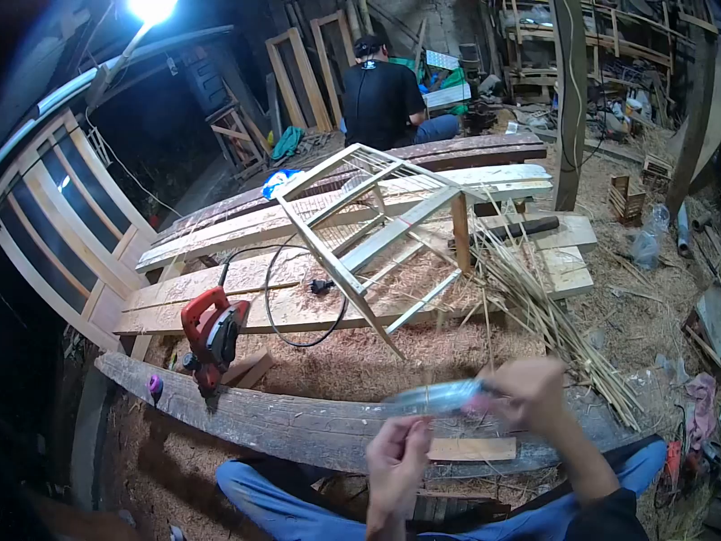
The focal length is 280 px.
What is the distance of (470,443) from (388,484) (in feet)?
0.584

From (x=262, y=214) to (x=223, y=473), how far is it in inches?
33.58

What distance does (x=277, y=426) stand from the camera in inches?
18.05

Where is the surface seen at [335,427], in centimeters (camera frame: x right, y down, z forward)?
(-5.0, 27.3, 42.9)

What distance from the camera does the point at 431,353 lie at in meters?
0.895

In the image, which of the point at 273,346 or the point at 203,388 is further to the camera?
the point at 273,346

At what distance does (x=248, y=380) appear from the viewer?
0.999 meters

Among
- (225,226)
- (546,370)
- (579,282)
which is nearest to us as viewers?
(546,370)

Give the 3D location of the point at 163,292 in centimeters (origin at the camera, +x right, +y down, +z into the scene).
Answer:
(-83.3, 8.6, 94.6)

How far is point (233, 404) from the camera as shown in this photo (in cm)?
52.0

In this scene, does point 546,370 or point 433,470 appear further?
point 433,470

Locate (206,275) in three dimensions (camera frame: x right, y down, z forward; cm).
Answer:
(-54.3, 1.7, 86.8)

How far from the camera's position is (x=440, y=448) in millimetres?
340

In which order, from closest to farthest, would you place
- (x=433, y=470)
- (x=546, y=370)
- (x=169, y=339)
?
(x=546, y=370) → (x=433, y=470) → (x=169, y=339)

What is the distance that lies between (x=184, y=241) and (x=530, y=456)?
1415 millimetres

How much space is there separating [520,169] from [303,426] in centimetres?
87.5

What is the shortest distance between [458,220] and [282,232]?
657 millimetres

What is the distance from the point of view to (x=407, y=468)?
0.766 feet

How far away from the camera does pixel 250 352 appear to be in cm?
109.1

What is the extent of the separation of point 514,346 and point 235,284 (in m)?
0.954

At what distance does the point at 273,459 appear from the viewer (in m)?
0.536

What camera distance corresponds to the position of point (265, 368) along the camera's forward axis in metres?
1.004

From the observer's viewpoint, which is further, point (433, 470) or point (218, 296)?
point (218, 296)
